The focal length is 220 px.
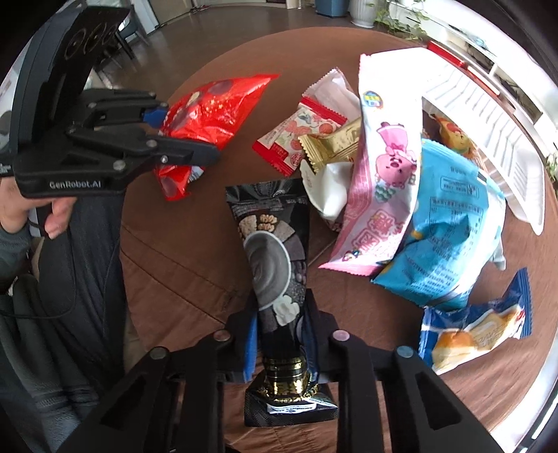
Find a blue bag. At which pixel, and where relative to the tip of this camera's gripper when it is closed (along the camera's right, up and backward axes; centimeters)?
(450, 227), offset (7.7, 4.3, 5.4)

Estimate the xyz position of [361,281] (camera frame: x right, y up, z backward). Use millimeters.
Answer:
(49, -23, -120)

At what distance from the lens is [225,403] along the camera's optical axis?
0.107 m

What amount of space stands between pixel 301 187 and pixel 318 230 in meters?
0.035

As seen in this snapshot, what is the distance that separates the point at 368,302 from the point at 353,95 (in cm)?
16.1

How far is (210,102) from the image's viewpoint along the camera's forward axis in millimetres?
107

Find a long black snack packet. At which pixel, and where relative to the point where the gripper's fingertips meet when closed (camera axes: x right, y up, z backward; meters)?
(276, 237), offset (-0.003, 0.039, 0.029)

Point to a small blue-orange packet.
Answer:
(478,328)

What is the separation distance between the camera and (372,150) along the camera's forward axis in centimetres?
7.4

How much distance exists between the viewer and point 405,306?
0.367 ft

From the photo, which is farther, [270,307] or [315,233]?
[315,233]

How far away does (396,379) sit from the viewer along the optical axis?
0.180 ft

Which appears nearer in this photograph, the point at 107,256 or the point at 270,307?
the point at 270,307

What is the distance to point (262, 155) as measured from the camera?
15.3 cm

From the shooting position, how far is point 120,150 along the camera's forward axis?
0.281 ft

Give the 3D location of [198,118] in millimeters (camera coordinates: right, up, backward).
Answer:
(-51, 77, -110)

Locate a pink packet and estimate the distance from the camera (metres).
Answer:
(384, 174), 0.078 metres

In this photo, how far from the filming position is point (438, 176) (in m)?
0.074

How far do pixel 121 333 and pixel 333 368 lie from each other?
0.550 feet

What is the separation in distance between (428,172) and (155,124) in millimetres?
184

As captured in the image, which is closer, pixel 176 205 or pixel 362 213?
pixel 362 213
